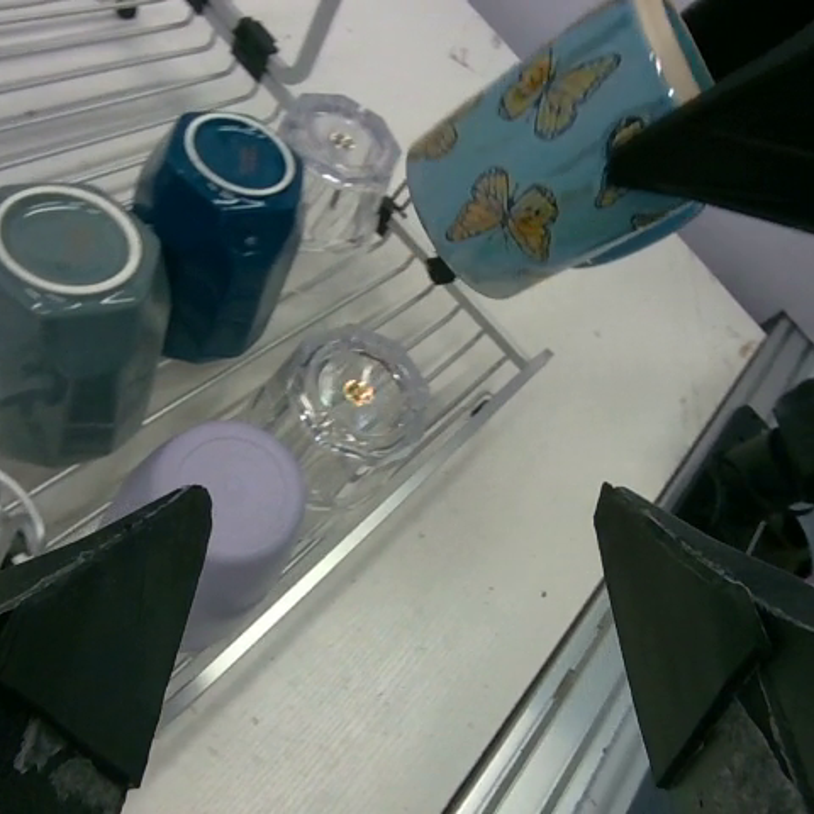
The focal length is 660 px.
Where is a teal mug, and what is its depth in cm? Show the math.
Pixel: (516, 202)
Edges: (438, 251), (707, 71)
Size in the image = sqrt((707 - 438)^2 + (251 - 71)^2) = 324 px
Physical size ≈ 12.4 cm
Depth = focal length * physical size / size in the image = 660 * 12.4 / 324 = 25.3 cm
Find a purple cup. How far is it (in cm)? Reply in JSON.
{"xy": [253, 479], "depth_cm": 22.9}
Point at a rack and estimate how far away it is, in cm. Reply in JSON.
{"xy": [4, 92], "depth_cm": 42.6}
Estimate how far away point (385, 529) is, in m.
0.418
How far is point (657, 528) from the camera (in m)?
0.113
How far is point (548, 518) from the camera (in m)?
0.484
